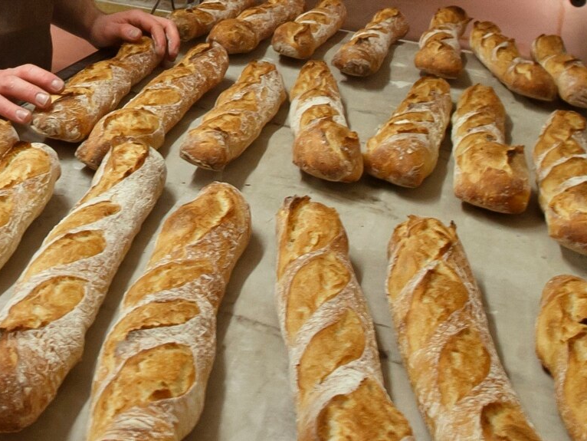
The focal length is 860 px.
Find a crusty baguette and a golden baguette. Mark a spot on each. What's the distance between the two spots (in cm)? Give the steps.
Crusty baguette: pixel (59, 296), depth ≈ 79.7 cm
Golden baguette: pixel (170, 324), depth ≈ 77.0 cm
Gap in the image plane ≈ 10.9 cm
Depth gap = 79.7 - 77.0 = 2.7 cm
Straight-line distance = √(gap in the image plane² + depth gap²) = √(10.9² + 2.7²) = 11.2 cm
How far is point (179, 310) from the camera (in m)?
0.787
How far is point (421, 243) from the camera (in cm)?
88.2
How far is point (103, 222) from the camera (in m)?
0.883
